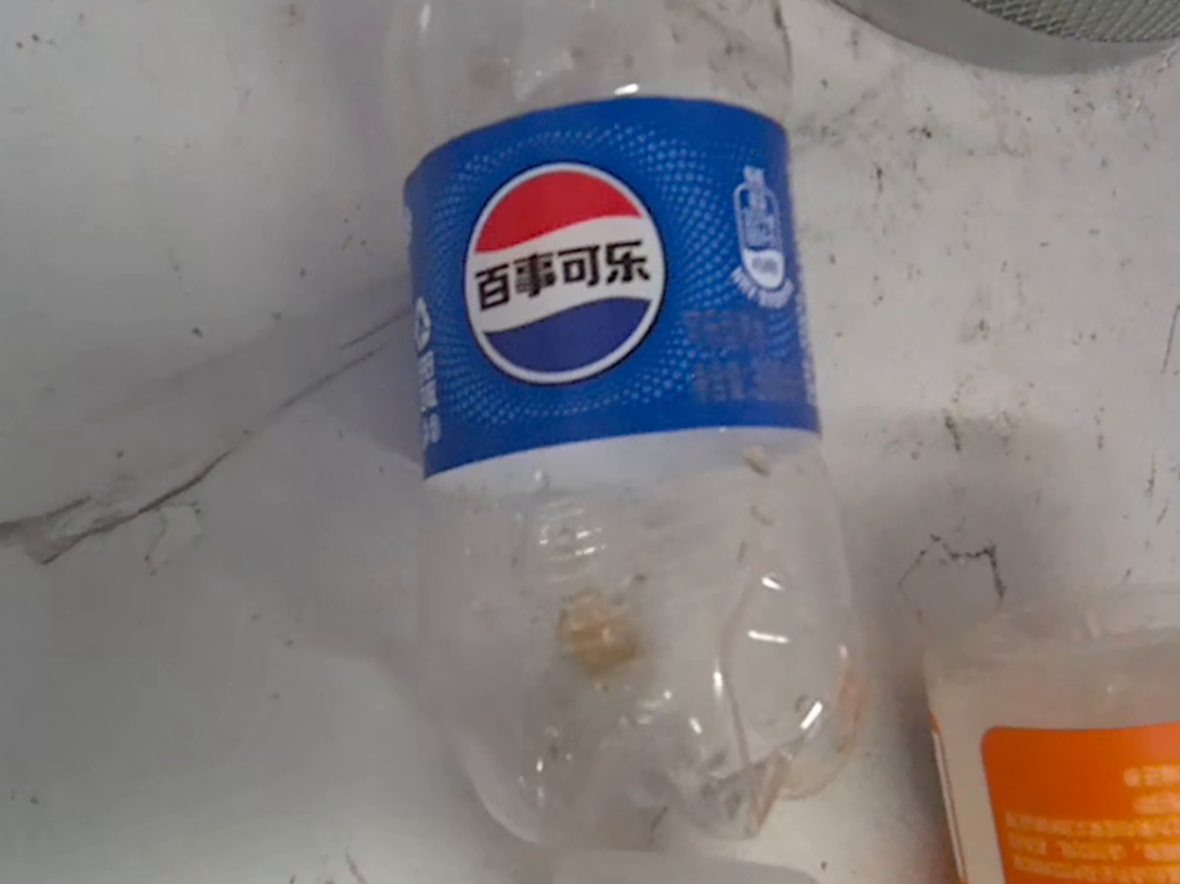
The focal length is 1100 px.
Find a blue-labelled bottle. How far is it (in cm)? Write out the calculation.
Location: (572, 389)
Endpoints: (412, 262), (795, 241)
Apparent size = √((795 − 412)² + (262 − 241)²) = 384 px
True size ≈ 5.3 cm
Depth = focal length × true size ÷ apparent size = 1100 × 5.3 ÷ 384 = 15.2 cm
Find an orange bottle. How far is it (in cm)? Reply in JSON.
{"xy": [1138, 744], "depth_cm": 15.8}
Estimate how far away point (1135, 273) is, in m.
0.25
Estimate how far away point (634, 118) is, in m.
0.14
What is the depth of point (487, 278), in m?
0.15
